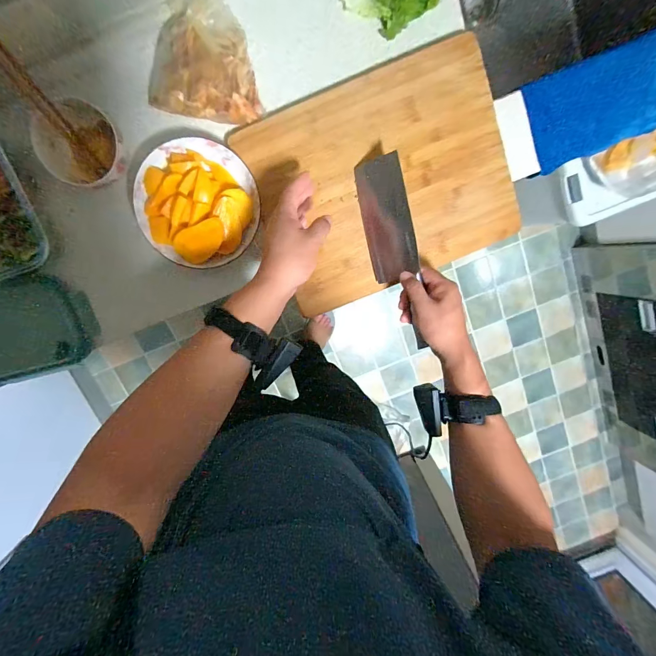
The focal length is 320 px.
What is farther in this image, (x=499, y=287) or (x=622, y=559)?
(x=622, y=559)

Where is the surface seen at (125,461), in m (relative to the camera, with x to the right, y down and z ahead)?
(-0.195, 0.128, 0.309)

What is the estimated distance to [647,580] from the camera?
1.48 m

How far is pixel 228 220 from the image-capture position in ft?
1.52

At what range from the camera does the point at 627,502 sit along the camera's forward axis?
1.58 metres

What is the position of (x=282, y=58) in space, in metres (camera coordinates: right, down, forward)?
(-0.065, -0.387, 0.461)

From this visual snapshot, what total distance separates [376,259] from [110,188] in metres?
0.42

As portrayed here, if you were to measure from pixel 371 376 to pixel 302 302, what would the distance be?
0.99 meters

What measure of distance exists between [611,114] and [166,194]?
2.338 ft

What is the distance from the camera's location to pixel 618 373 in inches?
56.28

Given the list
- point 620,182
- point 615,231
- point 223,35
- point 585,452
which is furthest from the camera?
point 585,452

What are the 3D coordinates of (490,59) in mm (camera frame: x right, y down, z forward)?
(367, -606, 724)

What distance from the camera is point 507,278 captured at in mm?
1379

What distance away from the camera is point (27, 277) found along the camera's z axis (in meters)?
0.49

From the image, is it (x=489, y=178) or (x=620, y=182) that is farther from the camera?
(x=620, y=182)

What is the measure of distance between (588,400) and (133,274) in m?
1.85

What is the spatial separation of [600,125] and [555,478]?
5.466ft

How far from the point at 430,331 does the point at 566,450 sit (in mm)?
1614

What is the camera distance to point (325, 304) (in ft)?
1.69

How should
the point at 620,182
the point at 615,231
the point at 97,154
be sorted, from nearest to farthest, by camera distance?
the point at 97,154 → the point at 620,182 → the point at 615,231

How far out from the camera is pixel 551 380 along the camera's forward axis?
1.46 m

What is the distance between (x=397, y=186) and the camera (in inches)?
18.25

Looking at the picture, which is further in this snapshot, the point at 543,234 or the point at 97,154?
the point at 543,234
